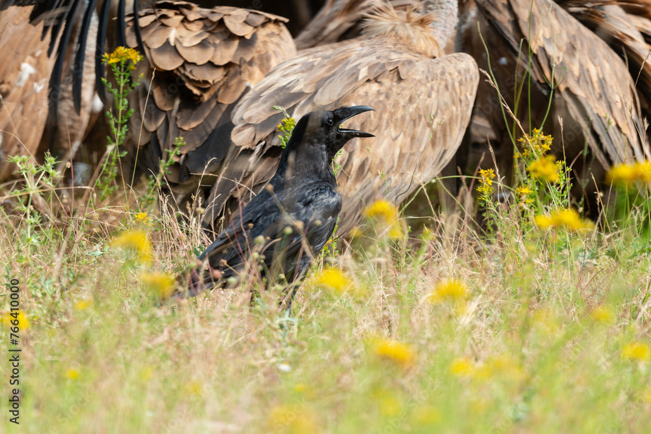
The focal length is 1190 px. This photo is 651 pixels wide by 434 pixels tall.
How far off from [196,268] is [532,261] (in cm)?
149

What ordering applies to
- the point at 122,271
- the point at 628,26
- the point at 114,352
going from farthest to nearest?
the point at 628,26 > the point at 122,271 > the point at 114,352

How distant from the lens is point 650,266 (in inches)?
228

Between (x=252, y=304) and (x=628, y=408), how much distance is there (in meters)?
1.96

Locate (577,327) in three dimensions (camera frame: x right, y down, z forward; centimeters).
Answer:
(71, 31, 334)

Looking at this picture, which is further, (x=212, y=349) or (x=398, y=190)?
(x=398, y=190)

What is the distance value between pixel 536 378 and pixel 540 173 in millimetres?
2540

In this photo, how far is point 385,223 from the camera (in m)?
5.41

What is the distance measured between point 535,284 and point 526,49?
2.81 meters

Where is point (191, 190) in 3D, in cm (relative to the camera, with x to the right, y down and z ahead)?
(-86, -17, 762)

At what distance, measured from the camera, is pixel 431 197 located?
9.22 metres

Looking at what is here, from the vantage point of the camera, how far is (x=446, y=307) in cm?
420

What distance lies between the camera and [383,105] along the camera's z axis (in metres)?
7.02

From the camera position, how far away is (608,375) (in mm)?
3461

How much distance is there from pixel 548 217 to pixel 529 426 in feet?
9.53

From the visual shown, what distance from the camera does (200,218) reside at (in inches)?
271

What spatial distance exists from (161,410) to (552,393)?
3.20 ft

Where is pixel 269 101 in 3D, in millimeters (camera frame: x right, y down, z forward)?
(-322, -660, 6816)

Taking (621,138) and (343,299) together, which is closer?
(343,299)

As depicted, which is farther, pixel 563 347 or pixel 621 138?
pixel 621 138

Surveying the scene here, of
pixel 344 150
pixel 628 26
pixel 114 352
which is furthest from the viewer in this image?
pixel 628 26

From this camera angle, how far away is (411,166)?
7180mm

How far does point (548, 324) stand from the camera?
3877 mm
